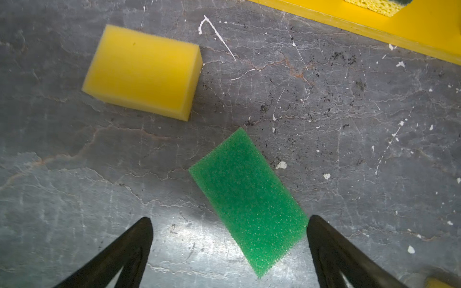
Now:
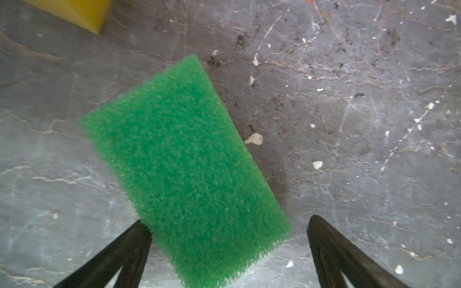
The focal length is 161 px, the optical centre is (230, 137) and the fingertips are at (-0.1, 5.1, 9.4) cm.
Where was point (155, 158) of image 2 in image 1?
[227, 186]
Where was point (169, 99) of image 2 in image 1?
[231, 153]
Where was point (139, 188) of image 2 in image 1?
[220, 204]
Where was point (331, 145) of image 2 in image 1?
[333, 162]
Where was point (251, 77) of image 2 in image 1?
[272, 128]
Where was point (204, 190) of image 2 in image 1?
[255, 203]
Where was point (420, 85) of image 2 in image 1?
[389, 111]
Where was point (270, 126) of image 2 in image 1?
[290, 156]
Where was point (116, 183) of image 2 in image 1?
[204, 203]
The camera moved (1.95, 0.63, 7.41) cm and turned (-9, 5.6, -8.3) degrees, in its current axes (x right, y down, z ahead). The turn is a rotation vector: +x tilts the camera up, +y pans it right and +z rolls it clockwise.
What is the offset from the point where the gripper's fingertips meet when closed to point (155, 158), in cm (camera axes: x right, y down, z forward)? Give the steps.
In image 1: (227, 186)
Lens distortion: small
Corrected for the turn = (227, 186) rotated by (9, -5.6, 8.3) degrees = (206, 158)
Disparity in x = 206 − 155 = 51 px
Pixels from centre = 206 − 230 = -24 px
Depth = (focal length × move right − pixels from centre × move ahead) / disparity = (161 × 1.95 − (-24) × 7.41) / 51 = (313.95 − (-177.84)) / 51 = 491.79 / 51 = 9.6 cm
Right of the camera = (x − centre x) × depth / focal length = (155 − 230) × 9.6 / 161 = -4.5 cm
Down from the camera = (y − centre y) × depth / focal length = (158 − 137) × 9.6 / 161 = 1.3 cm
Offset = (right, down, depth) − fingertips = (-4.5, 1.3, 9.6) − (-0.1, 5.1, 9.4) = (-4.4, -3.8, 0.2) cm
Is that point where the fingertips would close? no
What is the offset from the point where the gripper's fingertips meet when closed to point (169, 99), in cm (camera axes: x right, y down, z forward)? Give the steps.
In image 1: (231, 153)
Lens distortion: small
Corrected for the turn = (231, 153) rotated by (9, -5.6, 8.3) degrees = (215, 127)
Disparity in x = 215 − 169 = 46 px
Pixels from centre = 215 − 230 = -15 px
Depth = (focal length × move right − pixels from centre × move ahead) / disparity = (161 × 1.95 − (-15) × 7.41) / 46 = (313.95 − (-111.15)) / 46 = 425.1 / 46 = 9.2 cm
Right of the camera ≈ -3.5 cm
Down from the camera ≈ -2.0 cm
Offset = (right, down, depth) − fingertips = (-3.5, -2.0, 9.2) − (-0.1, 5.1, 9.4) = (-3.4, -7.1, -0.2) cm
Is that point where the fingertips would close? no
